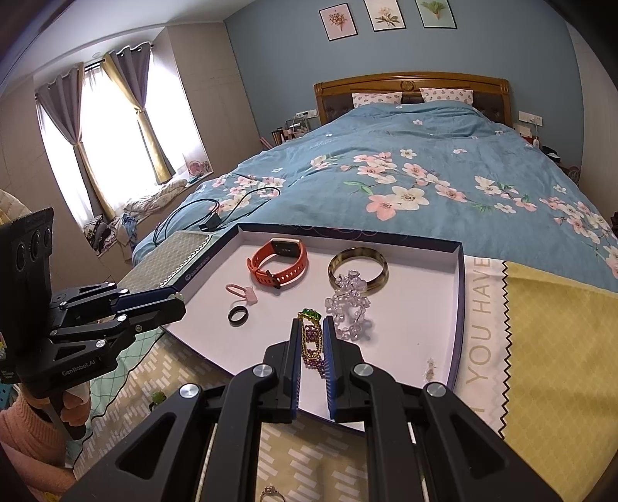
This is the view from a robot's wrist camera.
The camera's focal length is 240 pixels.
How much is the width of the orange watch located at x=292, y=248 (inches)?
Around 2.6 inches, I'd say.
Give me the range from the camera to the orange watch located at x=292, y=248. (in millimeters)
I'd say 279 millimeters.
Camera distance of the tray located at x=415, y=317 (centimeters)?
18.8 centimeters, roughly.
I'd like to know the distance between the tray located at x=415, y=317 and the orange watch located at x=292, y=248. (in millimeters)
158 millimeters
